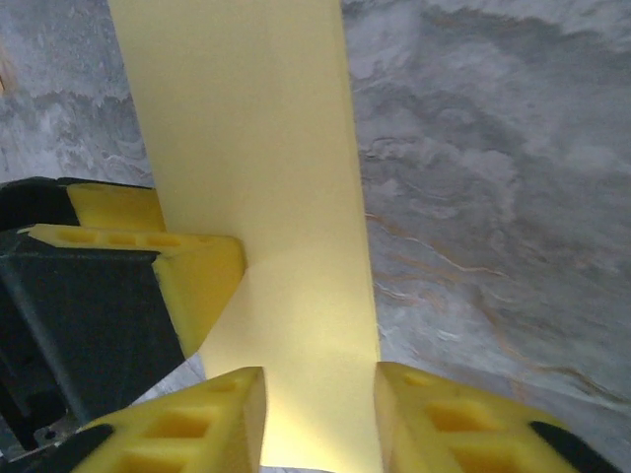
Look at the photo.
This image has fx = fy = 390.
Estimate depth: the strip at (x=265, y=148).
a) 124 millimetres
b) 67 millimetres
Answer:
a)
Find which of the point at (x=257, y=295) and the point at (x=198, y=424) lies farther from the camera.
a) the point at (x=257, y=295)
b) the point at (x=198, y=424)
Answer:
a)
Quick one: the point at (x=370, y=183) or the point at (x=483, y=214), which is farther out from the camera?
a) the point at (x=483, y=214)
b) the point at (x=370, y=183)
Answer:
b)
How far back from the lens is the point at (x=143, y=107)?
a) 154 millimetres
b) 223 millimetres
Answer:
a)
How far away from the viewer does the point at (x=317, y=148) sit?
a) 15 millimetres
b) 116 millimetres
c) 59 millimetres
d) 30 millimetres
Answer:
b)
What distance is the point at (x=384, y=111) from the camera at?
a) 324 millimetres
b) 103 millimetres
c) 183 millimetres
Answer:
b)
